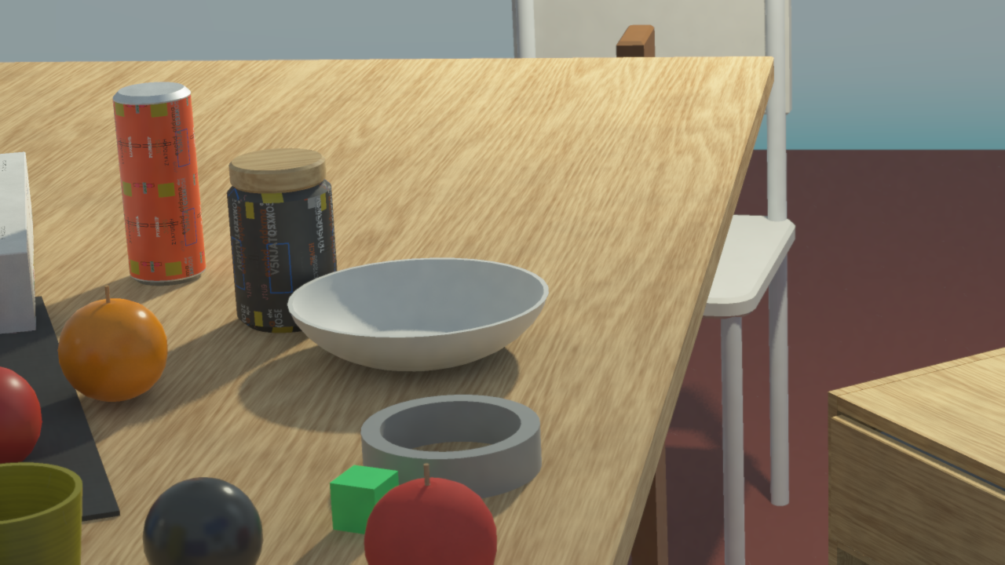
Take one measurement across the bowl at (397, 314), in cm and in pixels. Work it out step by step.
True size ≈ 15.5 cm
Edges: (291, 314), (539, 314)
Size in pixels = 539 - 291 = 248 px
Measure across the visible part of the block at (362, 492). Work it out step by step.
True size ≈ 3.4 cm
Edges: (357, 533), (366, 467)
Size in pixels = √((366 - 357)² + (533 - 467)²) = 67 px
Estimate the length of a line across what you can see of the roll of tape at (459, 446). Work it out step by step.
True size ≈ 9.4 cm
Edges: (362, 446), (540, 446)
Size in pixels = 540 - 362 = 178 px
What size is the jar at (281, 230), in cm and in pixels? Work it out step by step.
True size ≈ 11.9 cm
Edges: (276, 148), (289, 332)
Size in pixels = √((289 - 276)² + (332 - 148)²) = 184 px
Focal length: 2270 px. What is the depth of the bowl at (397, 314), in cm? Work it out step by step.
Depth = focal length × true size / size in pixels = 2270 × 15.5 / 248 = 141.9 cm
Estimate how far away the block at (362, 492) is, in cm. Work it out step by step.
Depth = focal length × true size / size in pixels = 2270 × 3.4 / 67 = 115.2 cm
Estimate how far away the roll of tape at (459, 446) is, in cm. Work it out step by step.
Depth = focal length × true size / size in pixels = 2270 × 9.4 / 178 = 119.9 cm
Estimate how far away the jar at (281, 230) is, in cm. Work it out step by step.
Depth = focal length × true size / size in pixels = 2270 × 11.9 / 184 = 146.8 cm
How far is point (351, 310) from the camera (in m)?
1.445
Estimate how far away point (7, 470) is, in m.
1.007
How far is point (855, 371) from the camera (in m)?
4.104
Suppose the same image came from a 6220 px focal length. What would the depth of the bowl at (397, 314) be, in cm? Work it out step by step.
Depth = focal length × true size / size in pixels = 6220 × 15.5 / 248 = 388.8 cm
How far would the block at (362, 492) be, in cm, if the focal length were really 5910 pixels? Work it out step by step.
Depth = focal length × true size / size in pixels = 5910 × 3.4 / 67 = 299.9 cm
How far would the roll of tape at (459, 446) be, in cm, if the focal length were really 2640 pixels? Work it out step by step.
Depth = focal length × true size / size in pixels = 2640 × 9.4 / 178 = 139.4 cm
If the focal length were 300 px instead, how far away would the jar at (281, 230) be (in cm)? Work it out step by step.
Depth = focal length × true size / size in pixels = 300 × 11.9 / 184 = 19.4 cm
